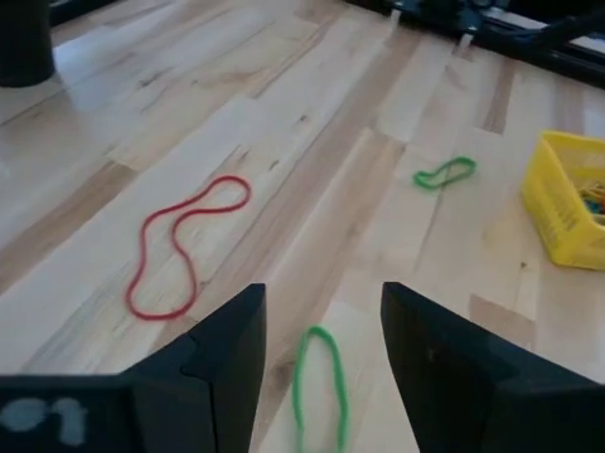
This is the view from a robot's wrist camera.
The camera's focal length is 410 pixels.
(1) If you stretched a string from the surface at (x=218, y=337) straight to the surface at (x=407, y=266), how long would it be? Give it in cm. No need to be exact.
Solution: 25
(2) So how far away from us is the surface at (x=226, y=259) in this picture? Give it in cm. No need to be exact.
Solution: 28
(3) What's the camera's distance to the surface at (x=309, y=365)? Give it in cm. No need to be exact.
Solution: 24
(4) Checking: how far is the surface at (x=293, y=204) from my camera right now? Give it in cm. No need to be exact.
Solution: 32
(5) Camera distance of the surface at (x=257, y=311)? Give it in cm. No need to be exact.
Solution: 9
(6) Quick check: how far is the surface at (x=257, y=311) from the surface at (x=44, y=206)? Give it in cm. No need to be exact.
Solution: 26
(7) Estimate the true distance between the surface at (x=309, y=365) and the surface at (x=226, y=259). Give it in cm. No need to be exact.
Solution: 9
